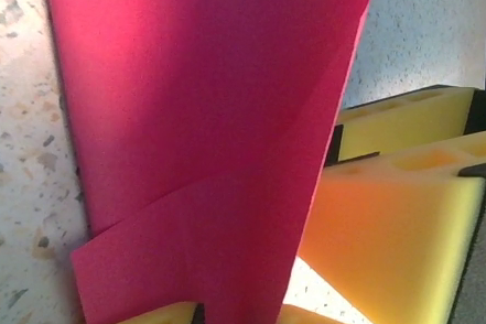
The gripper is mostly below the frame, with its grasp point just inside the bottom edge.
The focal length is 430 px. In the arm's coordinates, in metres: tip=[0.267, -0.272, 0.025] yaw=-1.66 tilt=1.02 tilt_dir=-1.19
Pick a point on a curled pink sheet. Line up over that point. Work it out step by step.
Curled pink sheet: pixel (207, 18)
Going straight down, the gripper lands at: (233, 323)
Gap right in the image ≈ -0.011 m
Gap up in the image ≈ 0.061 m
Image right, in the arm's axes = (cos(yaw), sin(yaw)) = (cos(-1.66), sin(-1.66)) = (-0.089, -0.996)
Image up, in the arm's axes = (-sin(yaw), cos(yaw)) = (0.996, -0.089)
Move = gap right * image right + gap up * image up = -0.011 * (-0.089, -0.996) + 0.061 * (0.996, -0.089) = (0.062, 0.006) m
Goal = tip + move = (0.267, -0.272) + (0.062, 0.006) = (0.329, -0.266) m
Distance to move = sqrt(0.062^2 + 0.006^2) = 0.062 m
Already lined up (within 0.02 m)? 0.062 >= 0.02, so no
